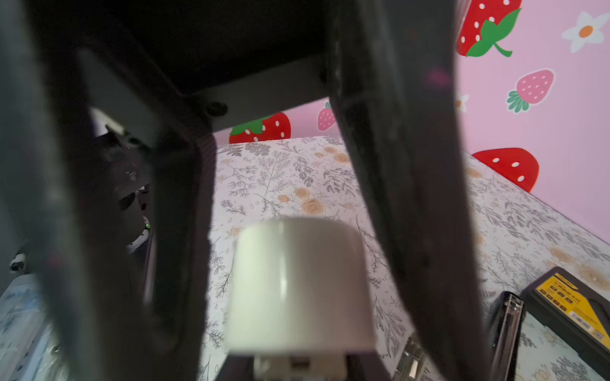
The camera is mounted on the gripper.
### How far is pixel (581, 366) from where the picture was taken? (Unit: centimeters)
29.2 cm

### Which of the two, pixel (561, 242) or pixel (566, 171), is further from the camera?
Pixel (566, 171)

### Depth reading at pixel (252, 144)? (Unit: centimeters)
60.1 cm

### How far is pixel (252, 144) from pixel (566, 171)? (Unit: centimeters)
66.4 cm

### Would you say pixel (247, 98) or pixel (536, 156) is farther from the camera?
Pixel (536, 156)

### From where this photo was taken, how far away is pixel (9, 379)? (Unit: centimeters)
23.3 cm

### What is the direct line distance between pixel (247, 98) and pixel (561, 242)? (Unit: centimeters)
59.2 cm

